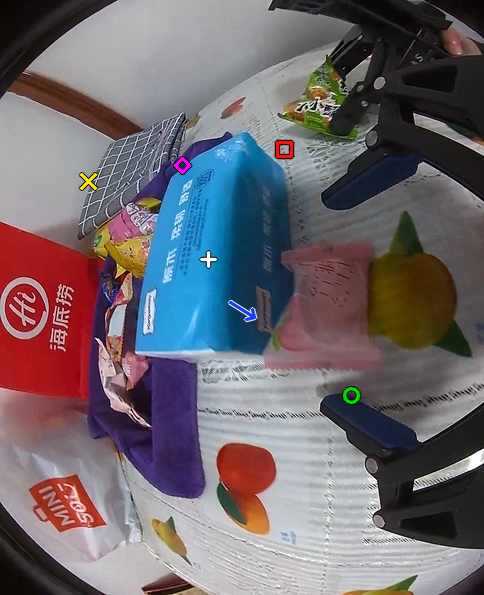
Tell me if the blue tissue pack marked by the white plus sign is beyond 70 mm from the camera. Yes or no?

yes

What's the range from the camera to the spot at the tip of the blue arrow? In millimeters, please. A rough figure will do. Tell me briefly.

Depth: 105 mm.

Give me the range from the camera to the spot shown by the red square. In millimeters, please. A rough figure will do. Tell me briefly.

Estimated at 182 mm.

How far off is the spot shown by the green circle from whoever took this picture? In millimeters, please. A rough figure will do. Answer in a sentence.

The camera is 107 mm from the spot shown by the green circle.

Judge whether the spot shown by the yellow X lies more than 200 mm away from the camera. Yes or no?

yes

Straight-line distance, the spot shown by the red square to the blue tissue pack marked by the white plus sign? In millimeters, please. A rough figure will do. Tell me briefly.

About 154 mm.

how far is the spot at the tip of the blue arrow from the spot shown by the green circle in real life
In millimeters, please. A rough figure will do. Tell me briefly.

About 66 mm apart.

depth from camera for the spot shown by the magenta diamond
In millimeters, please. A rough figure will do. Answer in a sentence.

That's 240 mm.

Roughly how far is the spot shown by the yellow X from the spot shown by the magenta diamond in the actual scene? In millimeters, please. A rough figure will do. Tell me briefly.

378 mm

